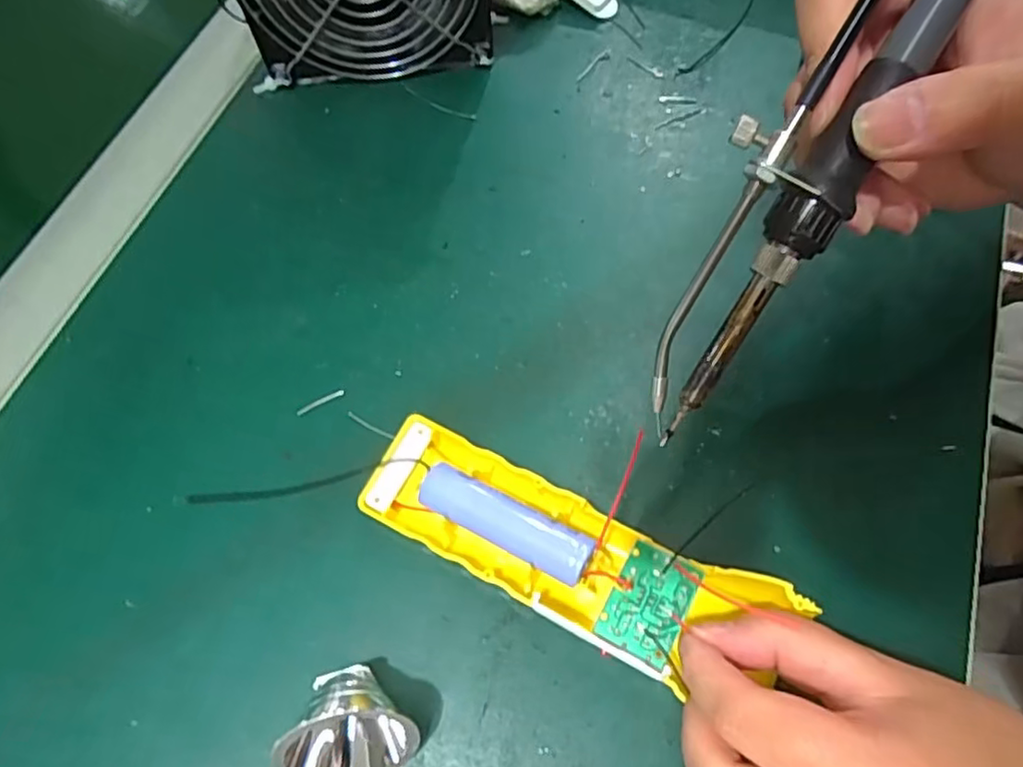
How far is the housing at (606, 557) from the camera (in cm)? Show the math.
Edge pixels: (398, 428), (816, 618)
Actual size: about 16.5 cm
Size in the image = sqrt((816 - 398)^2 + (618 - 428)^2) = 459 px
Focal length: about 640 px
Depth = focal length * actual size / size in the image = 640 * 16.5 / 459 = 23.0 cm
